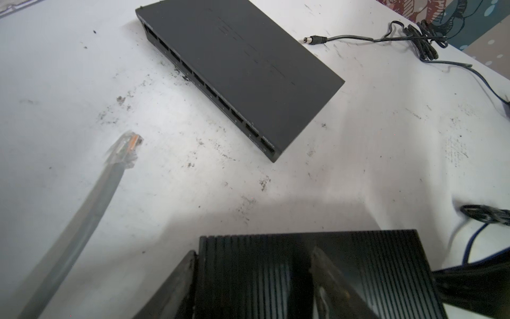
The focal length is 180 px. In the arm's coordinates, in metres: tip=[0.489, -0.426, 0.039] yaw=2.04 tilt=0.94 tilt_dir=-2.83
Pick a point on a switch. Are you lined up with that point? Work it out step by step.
Switch: at (242, 60)
Going straight down, the gripper lands at: (252, 259)
Gap right in the image ≈ -0.009 m
Gap up in the image ≈ 0.135 m
Image right, in the arm's axes = (cos(yaw), sin(yaw)) = (cos(2.04), sin(2.04)) = (-0.452, 0.892)
Image up, in the arm's axes = (-sin(yaw), cos(yaw)) = (-0.892, -0.452)
Move = gap right × image right + gap up × image up = -0.009 × (-0.452, 0.892) + 0.135 × (-0.892, -0.452) = (-0.116, -0.069) m
Target = tip + move = (0.489, -0.426) + (-0.116, -0.069) = (0.373, -0.495) m
Length of the move = √((-0.116)² + (-0.069)²) = 0.135 m
Lined up (within 0.02 m)? 0.135 ≥ 0.02, so no
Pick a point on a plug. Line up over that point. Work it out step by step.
Plug: at (129, 145)
Going straight down, the gripper lands at: (252, 259)
Gap right in the image ≈ -0.079 m
Gap up in the image ≈ 0.061 m
Image right, in the arm's axes = (cos(yaw), sin(yaw)) = (cos(2.04), sin(2.04)) = (-0.452, 0.892)
Image up, in the arm's axes = (-sin(yaw), cos(yaw)) = (-0.892, -0.452)
Move = gap right × image right + gap up × image up = -0.079 × (-0.452, 0.892) + 0.061 × (-0.892, -0.452) = (-0.019, -0.098) m
Target = tip + move = (0.489, -0.426) + (-0.019, -0.098) = (0.470, -0.524) m
Length of the move = √((-0.019)² + (-0.098)²) = 0.100 m
Lined up already (within 0.02 m)? 0.100 ≥ 0.02, so no
